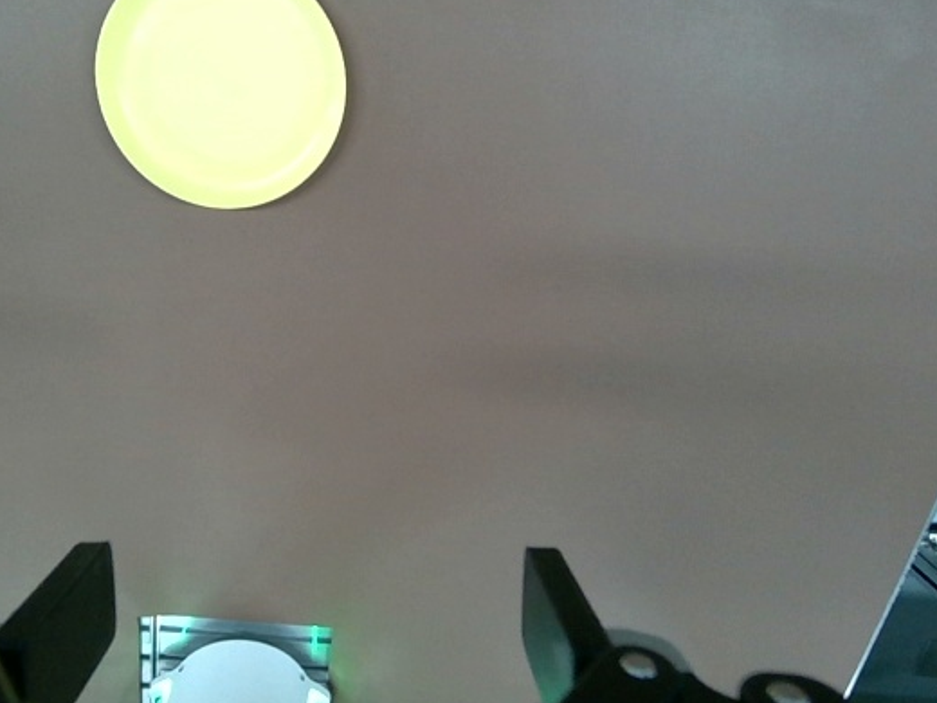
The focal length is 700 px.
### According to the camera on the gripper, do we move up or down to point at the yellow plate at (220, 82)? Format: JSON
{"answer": "up"}

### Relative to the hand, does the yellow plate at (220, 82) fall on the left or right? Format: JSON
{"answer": "left"}

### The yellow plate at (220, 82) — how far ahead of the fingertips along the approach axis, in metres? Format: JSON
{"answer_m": 0.392}

